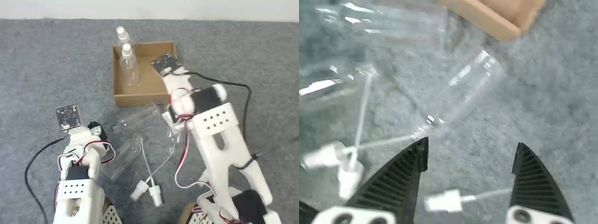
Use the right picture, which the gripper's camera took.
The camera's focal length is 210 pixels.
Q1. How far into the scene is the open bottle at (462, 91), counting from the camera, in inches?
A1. Approximately 9.1 in

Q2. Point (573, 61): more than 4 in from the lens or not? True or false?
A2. True

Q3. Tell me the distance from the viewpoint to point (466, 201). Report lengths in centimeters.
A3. Approximately 25.7 cm

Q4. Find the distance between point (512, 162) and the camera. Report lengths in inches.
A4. Approximately 9.8 in

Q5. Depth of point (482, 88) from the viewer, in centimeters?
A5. Approximately 23.2 cm

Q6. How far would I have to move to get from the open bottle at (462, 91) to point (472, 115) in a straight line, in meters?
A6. Approximately 0.030 m

